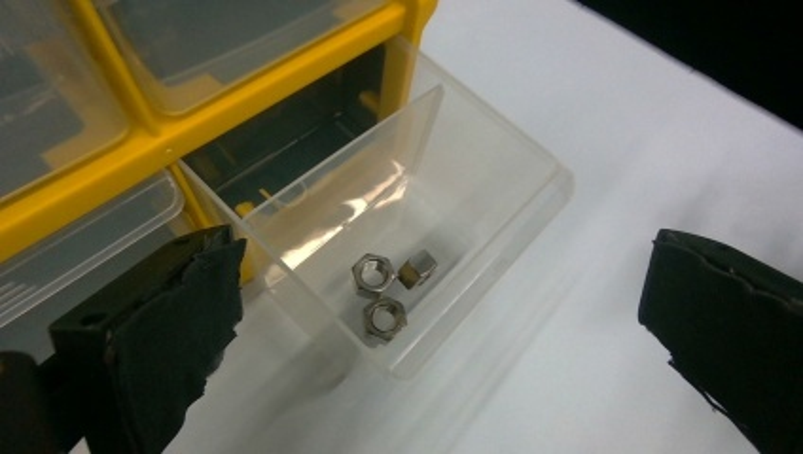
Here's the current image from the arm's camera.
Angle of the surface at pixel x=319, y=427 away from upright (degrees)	90
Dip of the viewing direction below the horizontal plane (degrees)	60
